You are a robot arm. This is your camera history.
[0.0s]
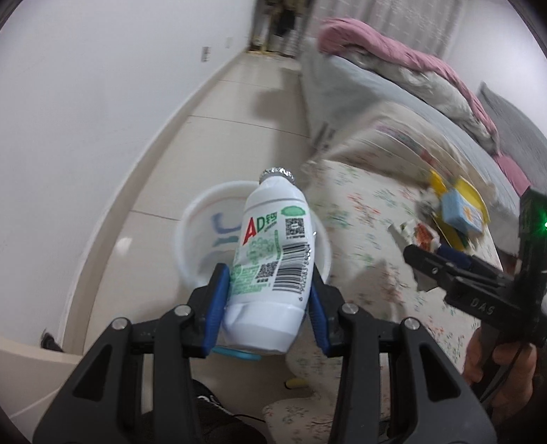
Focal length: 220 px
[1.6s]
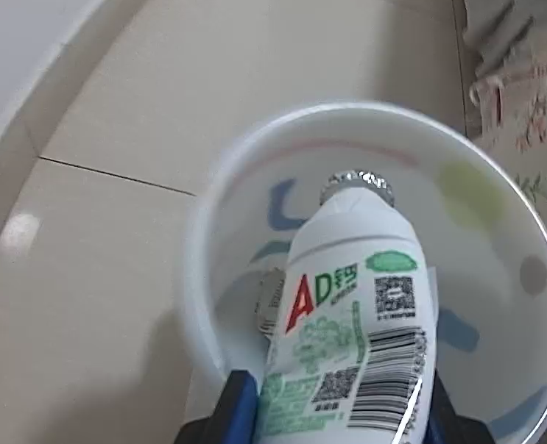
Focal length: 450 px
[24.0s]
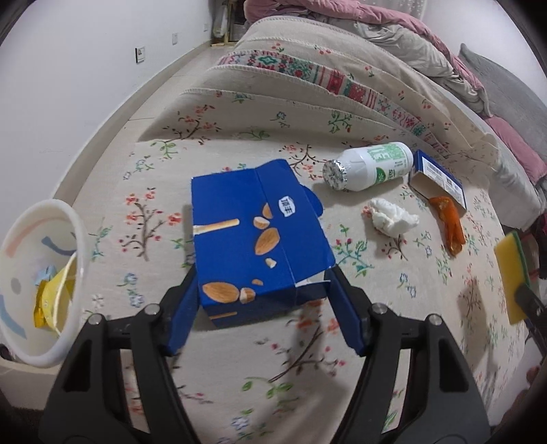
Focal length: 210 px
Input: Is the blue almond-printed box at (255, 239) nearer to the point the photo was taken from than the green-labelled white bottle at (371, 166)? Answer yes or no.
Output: Yes
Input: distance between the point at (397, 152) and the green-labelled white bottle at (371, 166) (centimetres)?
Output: 5.0
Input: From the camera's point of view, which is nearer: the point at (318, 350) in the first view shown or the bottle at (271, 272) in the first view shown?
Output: bottle at (271, 272) in the first view shown
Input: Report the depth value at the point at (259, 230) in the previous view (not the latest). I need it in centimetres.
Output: 28.1
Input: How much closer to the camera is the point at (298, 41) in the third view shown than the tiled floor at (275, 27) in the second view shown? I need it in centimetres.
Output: 57.5
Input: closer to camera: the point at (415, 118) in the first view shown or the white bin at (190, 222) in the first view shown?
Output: white bin at (190, 222) in the first view shown
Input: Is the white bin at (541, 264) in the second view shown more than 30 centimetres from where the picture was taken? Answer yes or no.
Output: No
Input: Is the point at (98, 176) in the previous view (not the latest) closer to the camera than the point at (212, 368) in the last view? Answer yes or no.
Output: No
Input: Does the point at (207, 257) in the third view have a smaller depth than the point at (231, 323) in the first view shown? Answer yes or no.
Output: No
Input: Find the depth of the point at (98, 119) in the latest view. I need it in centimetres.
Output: 54.6
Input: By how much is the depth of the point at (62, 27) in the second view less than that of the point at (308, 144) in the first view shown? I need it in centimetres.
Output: 45.0
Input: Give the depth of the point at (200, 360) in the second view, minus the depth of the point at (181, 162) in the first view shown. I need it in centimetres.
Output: -56.0
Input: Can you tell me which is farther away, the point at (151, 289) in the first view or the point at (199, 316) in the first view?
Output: point at (151, 289) in the first view
